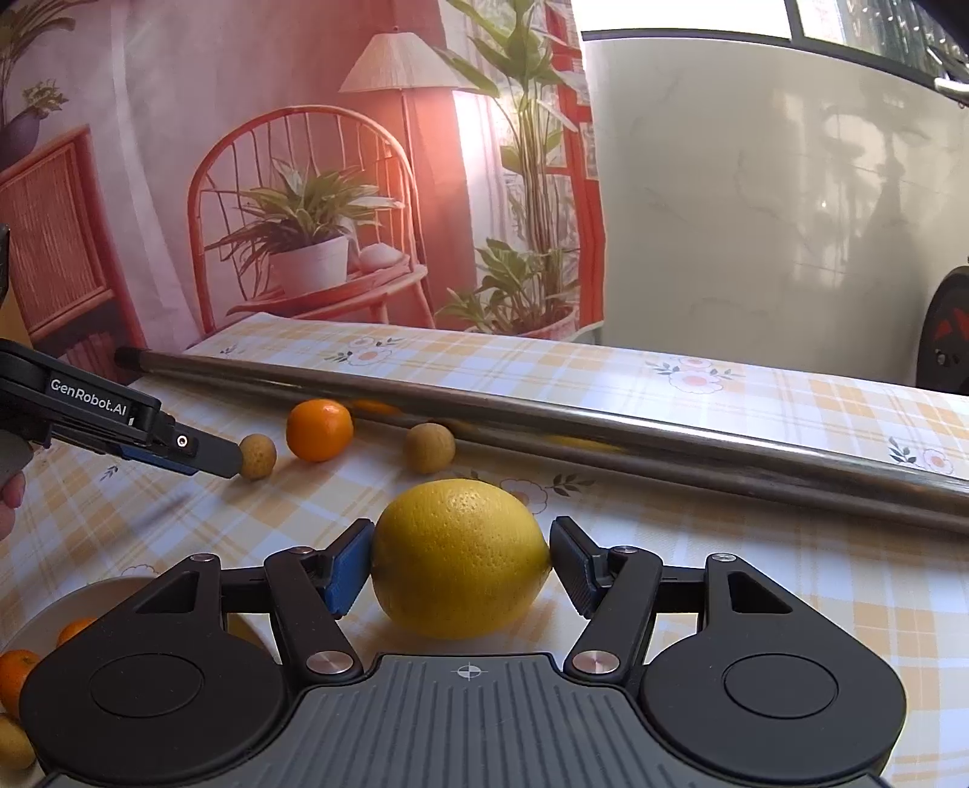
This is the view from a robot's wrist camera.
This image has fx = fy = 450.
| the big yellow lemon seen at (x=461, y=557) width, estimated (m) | 0.048 |
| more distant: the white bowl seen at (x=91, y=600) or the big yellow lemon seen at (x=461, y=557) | white bowl |
